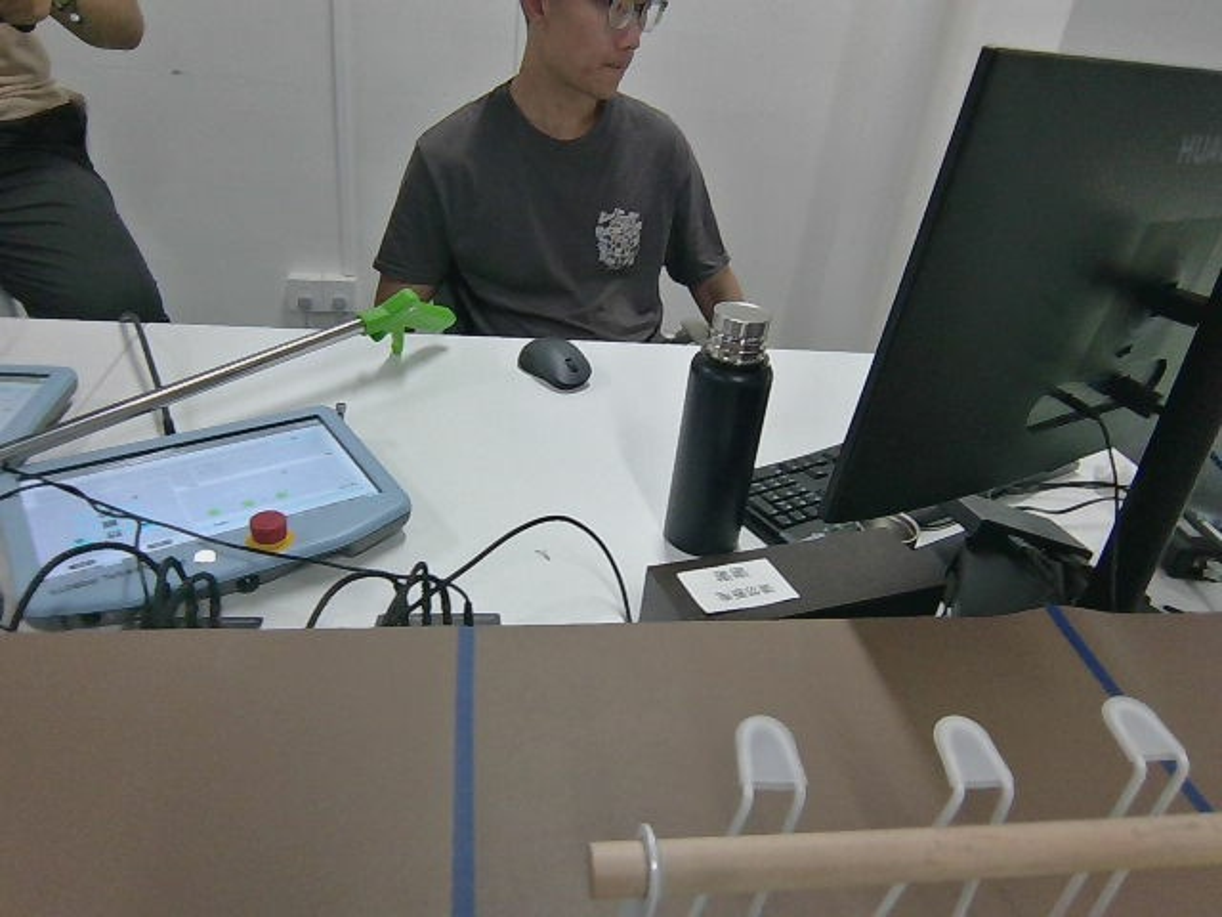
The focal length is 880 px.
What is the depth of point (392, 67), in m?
2.091
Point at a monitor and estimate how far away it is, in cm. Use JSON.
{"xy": [1058, 285], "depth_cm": 58.8}
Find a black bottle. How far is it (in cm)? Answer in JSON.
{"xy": [732, 373], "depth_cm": 71.6}
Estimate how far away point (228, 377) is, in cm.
87.2
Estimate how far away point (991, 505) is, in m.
0.822
